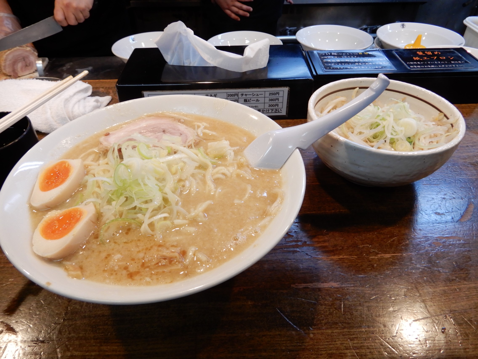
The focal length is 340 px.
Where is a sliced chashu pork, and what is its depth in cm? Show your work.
Pixel: (148, 131)
Edge pixels: (100, 138), (191, 128)
Size in pixels = √((191 − 100)² + (138 − 128)²) = 92 px
Physical size ≈ 9.8 cm
Depth = focal length × physical size ÷ size in pixels = 340 × 9.8 ÷ 92 = 36.2 cm
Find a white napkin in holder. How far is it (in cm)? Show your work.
Pixel: (206, 52)
Edge pixels: (156, 42), (266, 61)
Size in pixels = √((266 − 156)² + (61 − 42)²) = 112 px
Physical size ≈ 14.9 cm
Depth = focal length × physical size ÷ size in pixels = 340 × 14.9 ÷ 112 = 45.2 cm
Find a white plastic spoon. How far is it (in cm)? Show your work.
Pixel: (307, 132)
Edge pixels: (249, 162), (388, 82)
Size in pixels = √((388 − 249)² + (162 − 82)²) = 160 px
Physical size ≈ 15.1 cm
Depth = focal length × physical size ÷ size in pixels = 340 × 15.1 ÷ 160 = 32.1 cm
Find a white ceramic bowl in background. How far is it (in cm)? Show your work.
Pixel: (383, 159)
Edge pixels: (315, 142), (460, 139)
Size in pixels = √((460 − 315)² + (142 − 139)²) = 145 px
Physical size ≈ 13.8 cm
Depth = focal length × physical size ÷ size in pixels = 340 × 13.8 ÷ 145 = 32.4 cm
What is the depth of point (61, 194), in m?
0.291
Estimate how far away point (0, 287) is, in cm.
29.6
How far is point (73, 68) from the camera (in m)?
0.646
